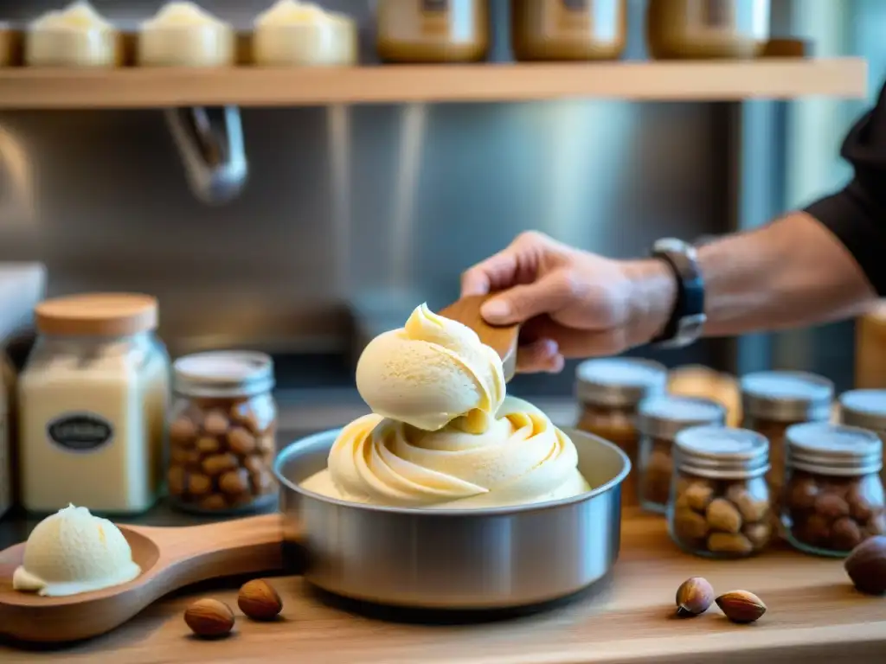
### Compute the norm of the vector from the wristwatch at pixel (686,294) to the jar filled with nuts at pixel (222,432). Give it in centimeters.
33.8

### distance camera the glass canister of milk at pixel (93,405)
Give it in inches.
47.0

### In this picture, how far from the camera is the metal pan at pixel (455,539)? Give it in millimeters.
1005

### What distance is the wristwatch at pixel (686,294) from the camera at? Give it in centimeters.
129.5

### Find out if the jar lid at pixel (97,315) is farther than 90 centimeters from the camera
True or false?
true

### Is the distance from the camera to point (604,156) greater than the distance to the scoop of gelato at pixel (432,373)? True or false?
true

